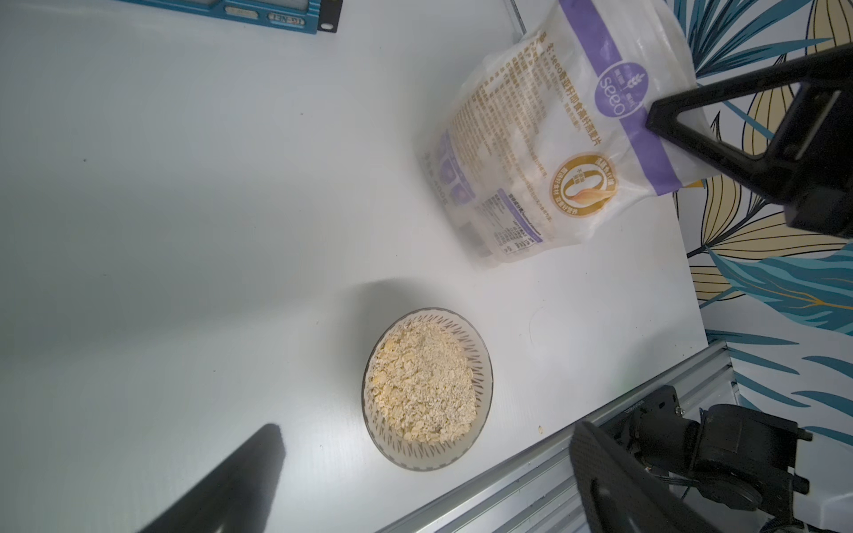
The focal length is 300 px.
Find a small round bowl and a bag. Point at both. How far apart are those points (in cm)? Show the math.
Small round bowl: at (416, 456), depth ~ 23.0 cm
Bag: at (543, 154), depth ~ 22.6 cm
Gap in the image plane ~ 23.7 cm
Depth gap = 23.0 - 22.6 = 0.4 cm
Total distance = sqrt(gap in the image plane**2 + depth gap**2) = sqrt(23.7**2 + 0.4**2) = 23.7 cm
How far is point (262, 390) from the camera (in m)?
0.235
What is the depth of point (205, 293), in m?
0.228
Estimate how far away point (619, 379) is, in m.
0.419
